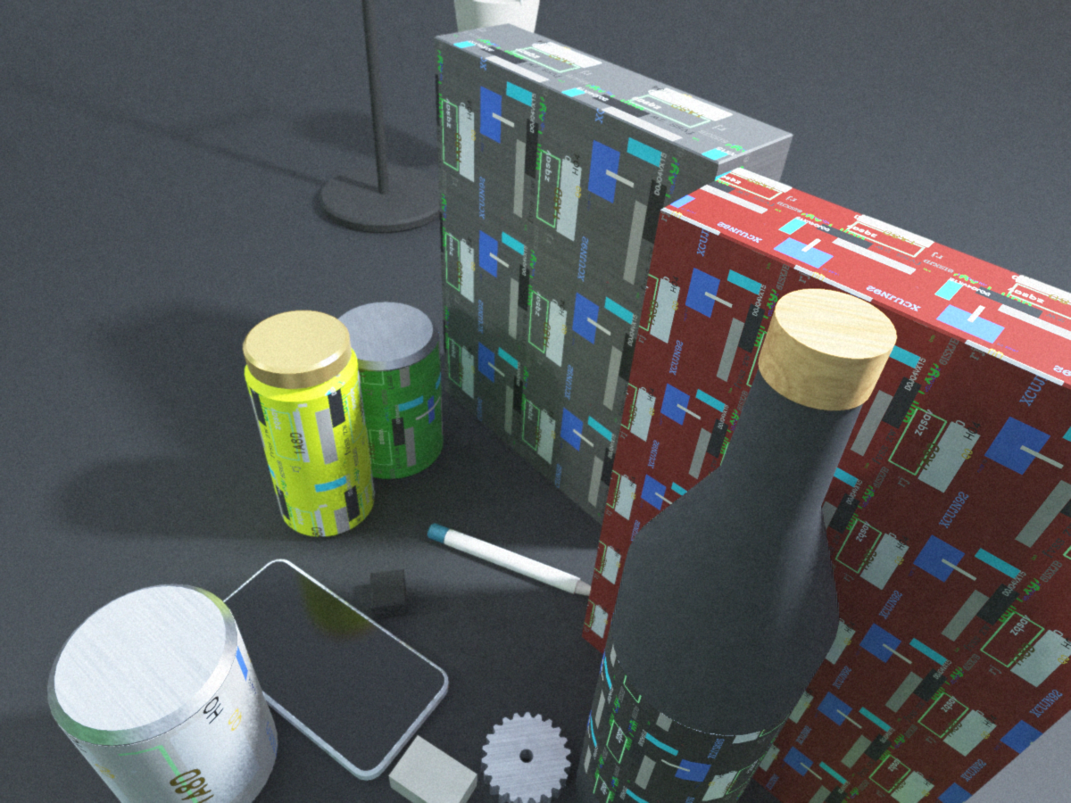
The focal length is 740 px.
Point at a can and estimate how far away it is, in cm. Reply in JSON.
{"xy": [398, 386], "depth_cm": 47.9}
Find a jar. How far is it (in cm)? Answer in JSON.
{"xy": [311, 420], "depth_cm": 42.3}
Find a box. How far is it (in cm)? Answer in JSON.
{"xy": [561, 233], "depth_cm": 42.0}
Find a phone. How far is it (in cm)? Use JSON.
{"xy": [334, 668], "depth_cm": 42.0}
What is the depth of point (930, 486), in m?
0.242
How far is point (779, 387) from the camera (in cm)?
19.2
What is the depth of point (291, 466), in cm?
44.7
